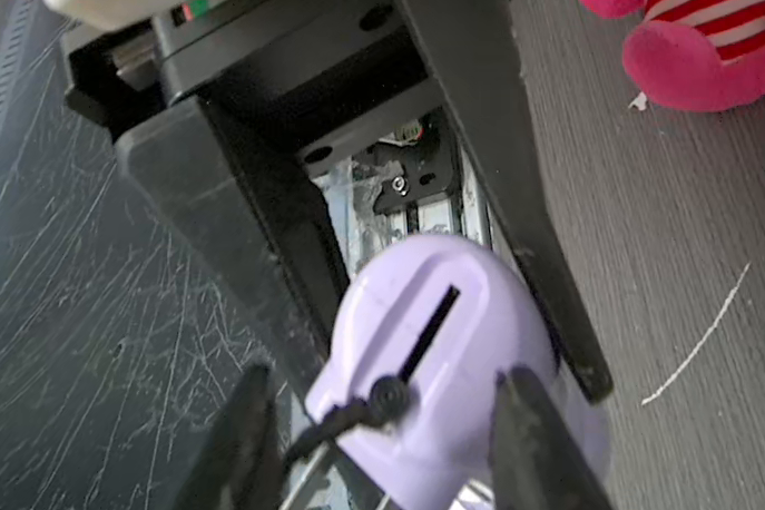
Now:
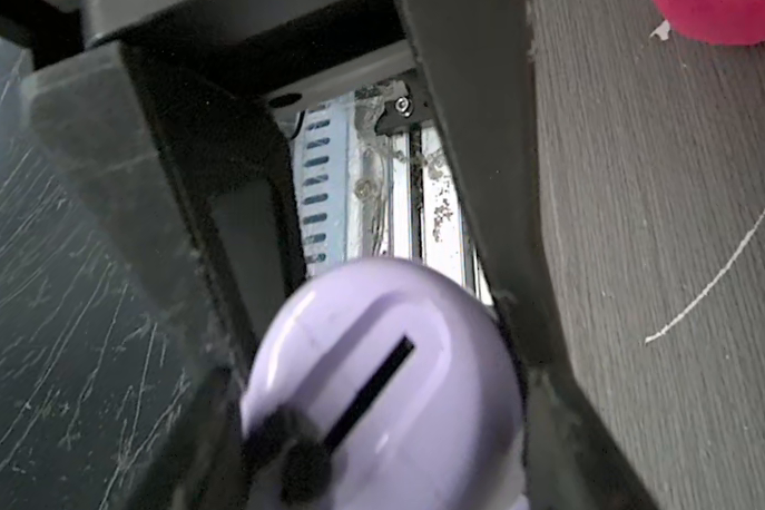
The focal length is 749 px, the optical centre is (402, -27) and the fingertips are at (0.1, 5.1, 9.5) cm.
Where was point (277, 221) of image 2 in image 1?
[327, 258]
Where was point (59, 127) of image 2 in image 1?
[154, 169]
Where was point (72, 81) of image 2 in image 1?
[162, 131]
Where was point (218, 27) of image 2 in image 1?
[266, 82]
